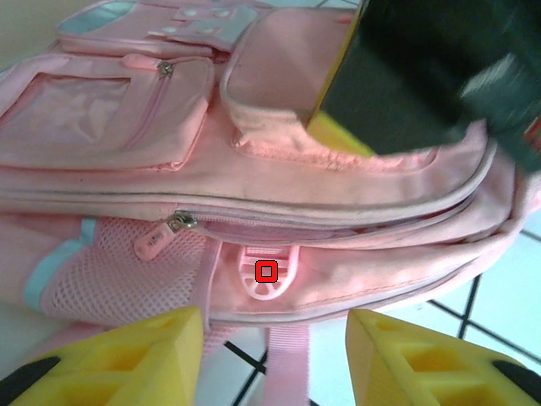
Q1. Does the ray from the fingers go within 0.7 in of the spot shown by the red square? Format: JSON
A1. {"estimate": false}

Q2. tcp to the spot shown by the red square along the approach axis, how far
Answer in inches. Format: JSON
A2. {"estimate_in": 3.0}

